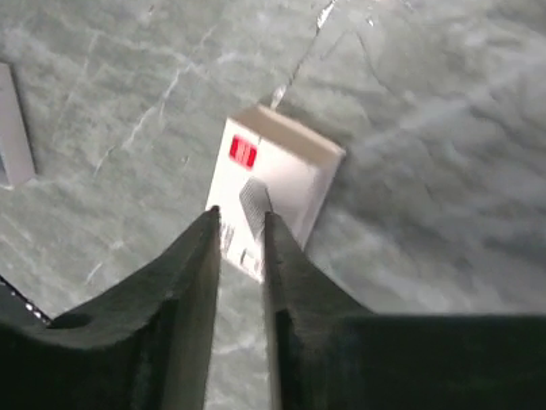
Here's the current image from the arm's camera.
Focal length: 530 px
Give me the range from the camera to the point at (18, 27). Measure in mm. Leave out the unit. 190
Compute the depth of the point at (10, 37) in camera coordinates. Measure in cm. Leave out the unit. 19.5
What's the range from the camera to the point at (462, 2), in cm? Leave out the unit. 12.0
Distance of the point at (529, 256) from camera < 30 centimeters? Yes
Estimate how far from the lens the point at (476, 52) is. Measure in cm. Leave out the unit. 12.5
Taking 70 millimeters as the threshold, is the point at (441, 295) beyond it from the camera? Yes
